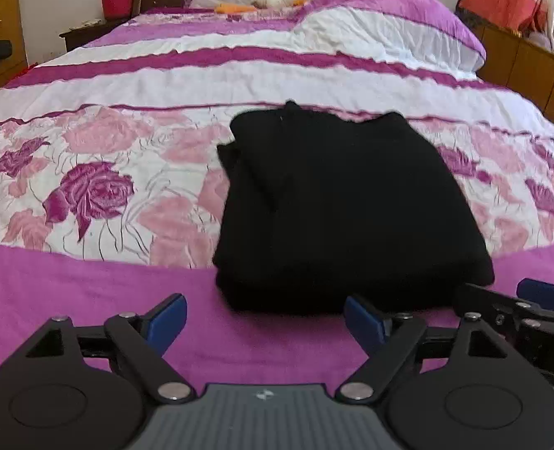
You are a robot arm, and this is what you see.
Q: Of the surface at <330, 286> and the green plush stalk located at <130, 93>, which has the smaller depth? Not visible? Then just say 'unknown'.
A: unknown
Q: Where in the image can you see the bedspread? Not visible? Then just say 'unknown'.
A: <109, 198>
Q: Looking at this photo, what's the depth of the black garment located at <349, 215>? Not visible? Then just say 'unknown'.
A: 19.6 cm.
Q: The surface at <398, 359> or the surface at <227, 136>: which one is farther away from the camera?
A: The surface at <227, 136>.
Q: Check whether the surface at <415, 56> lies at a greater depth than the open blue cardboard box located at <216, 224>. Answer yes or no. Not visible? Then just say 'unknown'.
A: unknown
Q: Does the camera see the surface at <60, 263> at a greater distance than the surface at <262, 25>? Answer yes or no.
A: No.
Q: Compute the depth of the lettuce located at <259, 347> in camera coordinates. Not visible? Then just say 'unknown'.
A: unknown
